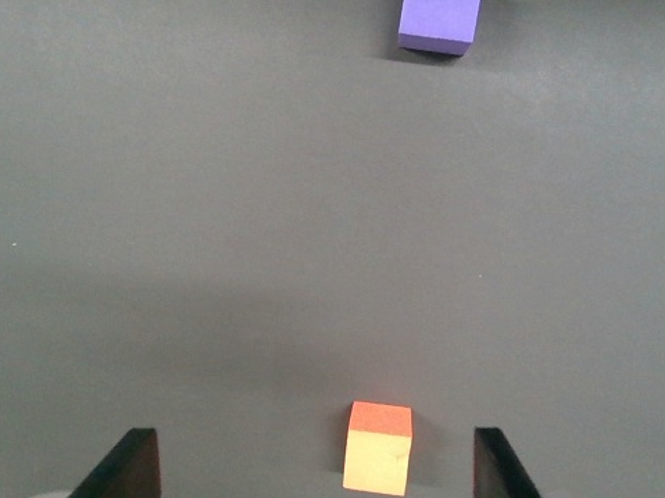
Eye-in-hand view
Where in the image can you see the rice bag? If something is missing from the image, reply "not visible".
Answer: not visible
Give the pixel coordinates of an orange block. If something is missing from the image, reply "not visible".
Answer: (379, 447)
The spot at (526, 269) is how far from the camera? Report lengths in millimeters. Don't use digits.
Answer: Five hundred sixteen millimetres
